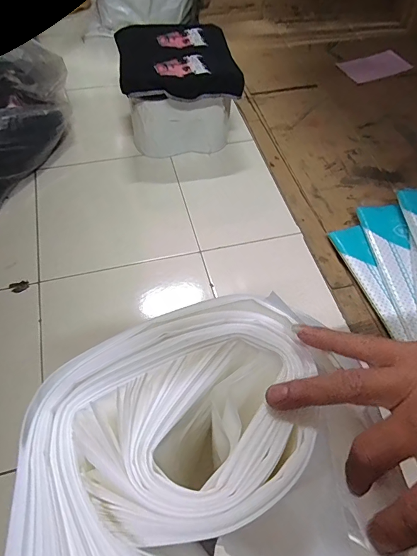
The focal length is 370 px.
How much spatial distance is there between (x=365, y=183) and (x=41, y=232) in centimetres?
66.4

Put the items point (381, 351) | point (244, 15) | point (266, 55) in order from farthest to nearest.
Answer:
1. point (244, 15)
2. point (266, 55)
3. point (381, 351)

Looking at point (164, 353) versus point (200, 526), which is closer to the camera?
point (200, 526)

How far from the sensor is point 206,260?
0.691 meters

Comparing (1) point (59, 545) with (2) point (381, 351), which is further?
(2) point (381, 351)

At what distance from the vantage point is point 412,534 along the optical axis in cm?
17.6

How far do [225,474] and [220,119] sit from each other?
28.74 inches

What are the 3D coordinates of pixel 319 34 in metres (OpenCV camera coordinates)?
(0.326, -0.712, 1.081)

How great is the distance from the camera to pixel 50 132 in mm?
764

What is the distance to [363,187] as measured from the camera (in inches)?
30.58

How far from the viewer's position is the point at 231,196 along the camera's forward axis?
78.3 centimetres

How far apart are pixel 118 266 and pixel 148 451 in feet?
1.649

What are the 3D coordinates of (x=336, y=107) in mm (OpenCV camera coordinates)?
(314, -418, 904)

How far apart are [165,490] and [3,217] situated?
67.6cm

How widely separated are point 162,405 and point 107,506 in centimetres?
5.7

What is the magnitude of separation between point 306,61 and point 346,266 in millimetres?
661

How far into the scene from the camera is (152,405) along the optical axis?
218 mm

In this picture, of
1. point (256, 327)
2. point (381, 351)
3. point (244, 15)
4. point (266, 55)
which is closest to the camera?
point (381, 351)

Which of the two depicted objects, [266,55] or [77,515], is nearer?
[77,515]

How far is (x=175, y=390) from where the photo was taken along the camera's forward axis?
22.4cm

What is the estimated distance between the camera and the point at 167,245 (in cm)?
70.8

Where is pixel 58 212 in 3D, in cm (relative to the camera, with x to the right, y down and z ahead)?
(-29.6, -13.0, 72.7)

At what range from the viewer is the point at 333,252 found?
0.700 meters
